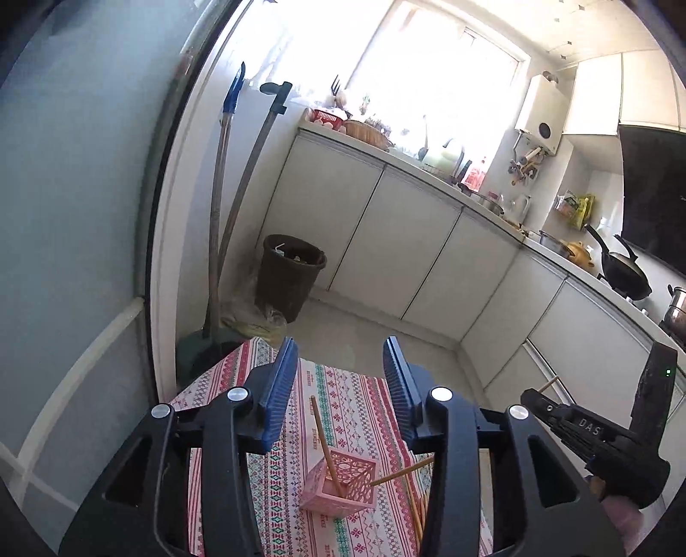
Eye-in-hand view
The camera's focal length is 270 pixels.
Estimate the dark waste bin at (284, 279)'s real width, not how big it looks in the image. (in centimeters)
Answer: 21.6 centimeters
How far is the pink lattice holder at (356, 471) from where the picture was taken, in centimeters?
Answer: 30.0 centimeters
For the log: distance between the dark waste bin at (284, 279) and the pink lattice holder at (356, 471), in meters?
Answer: 0.740 meters
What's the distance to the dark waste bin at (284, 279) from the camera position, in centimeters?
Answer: 94.9 centimeters
